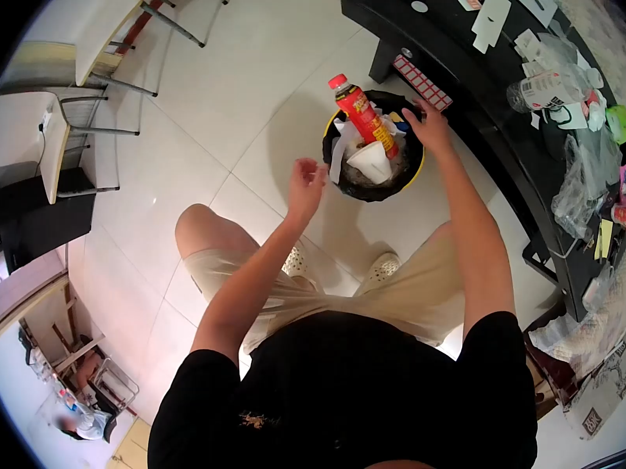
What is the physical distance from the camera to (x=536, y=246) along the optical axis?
2.155 ft

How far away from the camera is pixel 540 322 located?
2.388ft

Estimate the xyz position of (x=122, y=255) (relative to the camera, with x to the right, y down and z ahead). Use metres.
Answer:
(-1.172, 0.115, 1.112)

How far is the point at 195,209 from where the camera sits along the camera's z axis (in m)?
0.50

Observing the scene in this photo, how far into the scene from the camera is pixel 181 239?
1.579ft

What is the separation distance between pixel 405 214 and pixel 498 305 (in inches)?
20.55

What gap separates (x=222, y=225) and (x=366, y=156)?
35.6 centimetres

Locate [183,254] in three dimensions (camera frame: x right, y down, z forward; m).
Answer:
(-0.294, 0.043, 0.486)

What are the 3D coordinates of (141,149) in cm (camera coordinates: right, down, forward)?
(-82.5, -40.6, 87.1)

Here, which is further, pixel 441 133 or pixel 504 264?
pixel 441 133

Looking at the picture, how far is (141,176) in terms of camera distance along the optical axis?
2.972 ft

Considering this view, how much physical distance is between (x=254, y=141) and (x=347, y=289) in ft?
2.11

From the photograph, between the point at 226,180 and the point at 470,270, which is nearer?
the point at 470,270

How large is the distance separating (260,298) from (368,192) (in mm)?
336

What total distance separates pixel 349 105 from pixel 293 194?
0.22m

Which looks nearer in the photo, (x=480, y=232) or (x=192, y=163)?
(x=480, y=232)

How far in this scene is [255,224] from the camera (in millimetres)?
862

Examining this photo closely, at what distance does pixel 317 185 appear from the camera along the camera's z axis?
46.1 centimetres

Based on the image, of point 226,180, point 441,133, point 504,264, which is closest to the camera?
point 504,264

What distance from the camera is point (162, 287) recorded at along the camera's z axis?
1092 millimetres

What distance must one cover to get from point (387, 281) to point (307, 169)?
1.064 feet

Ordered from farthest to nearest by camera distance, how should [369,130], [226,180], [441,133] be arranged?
[226,180] > [369,130] > [441,133]

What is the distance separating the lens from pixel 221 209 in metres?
0.88
